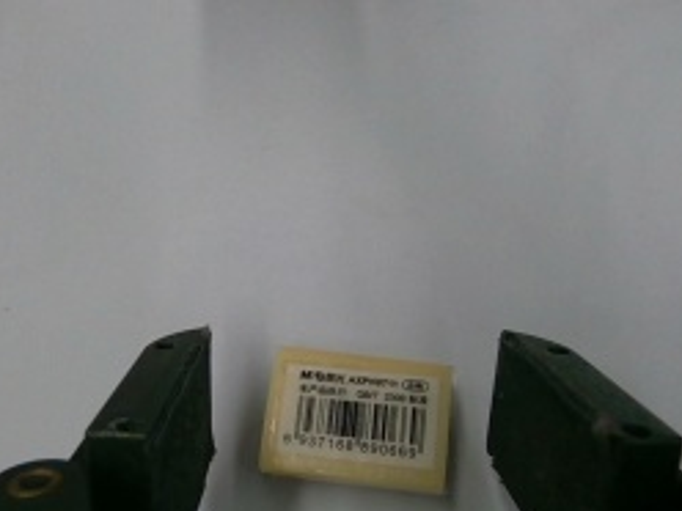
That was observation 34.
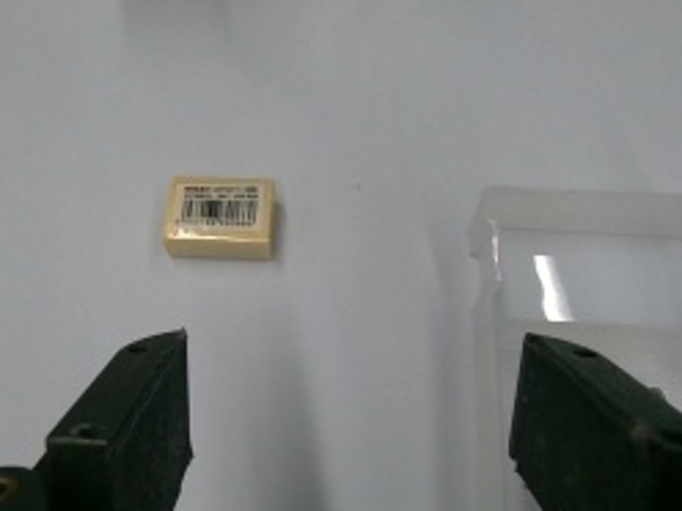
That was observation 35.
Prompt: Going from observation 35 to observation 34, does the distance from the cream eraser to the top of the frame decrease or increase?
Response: Increase

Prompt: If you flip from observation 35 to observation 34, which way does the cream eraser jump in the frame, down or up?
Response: Down

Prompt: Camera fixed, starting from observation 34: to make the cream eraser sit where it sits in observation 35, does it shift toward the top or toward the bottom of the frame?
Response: Toward the top

